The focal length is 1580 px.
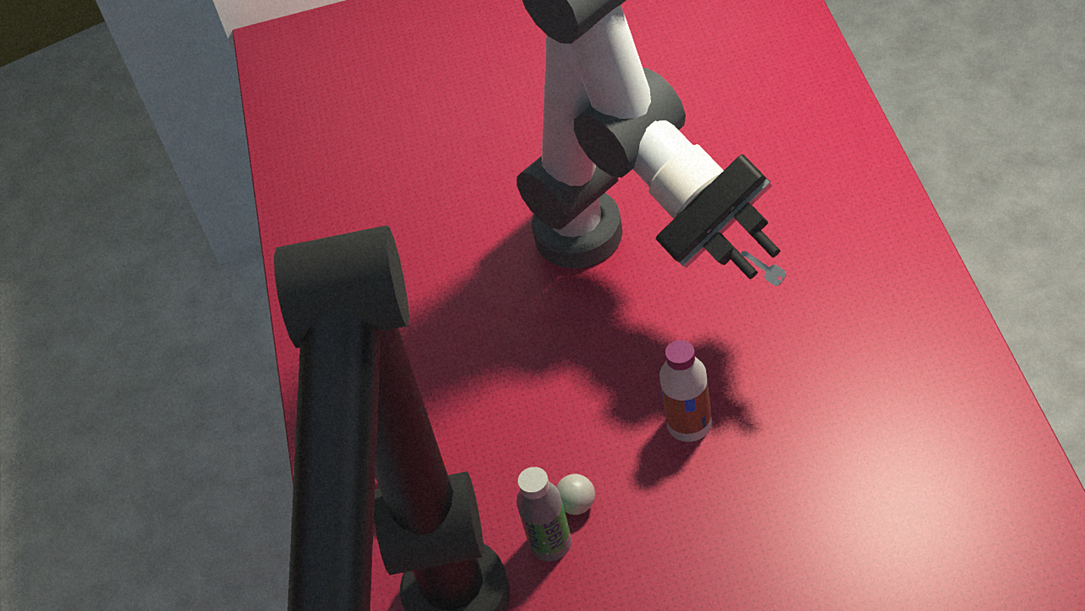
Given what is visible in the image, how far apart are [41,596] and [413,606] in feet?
4.205

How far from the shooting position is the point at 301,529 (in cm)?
122.8

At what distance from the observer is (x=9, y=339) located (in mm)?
3044

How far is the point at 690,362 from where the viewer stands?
1.641 metres

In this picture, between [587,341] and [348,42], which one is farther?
[348,42]

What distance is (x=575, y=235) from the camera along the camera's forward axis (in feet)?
6.215

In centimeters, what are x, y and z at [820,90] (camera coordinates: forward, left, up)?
(204.1, -35.9, 27.7)

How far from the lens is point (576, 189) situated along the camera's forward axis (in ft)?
5.984

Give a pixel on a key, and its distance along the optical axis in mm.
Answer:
[770, 271], 1647 mm

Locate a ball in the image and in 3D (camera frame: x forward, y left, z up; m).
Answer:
[576,494], at (1.661, -0.036, -0.198)

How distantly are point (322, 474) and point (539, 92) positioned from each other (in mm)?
997

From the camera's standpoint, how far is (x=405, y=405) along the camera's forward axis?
1365mm

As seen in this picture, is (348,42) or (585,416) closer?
(585,416)

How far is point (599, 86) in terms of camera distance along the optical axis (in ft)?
5.350

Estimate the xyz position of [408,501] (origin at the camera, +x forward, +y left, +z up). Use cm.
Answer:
(145.2, 12.3, -18.0)

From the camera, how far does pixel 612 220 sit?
1.904m

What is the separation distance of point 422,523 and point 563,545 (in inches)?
8.68

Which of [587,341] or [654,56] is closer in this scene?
[587,341]

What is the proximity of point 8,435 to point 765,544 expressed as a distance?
5.720 ft
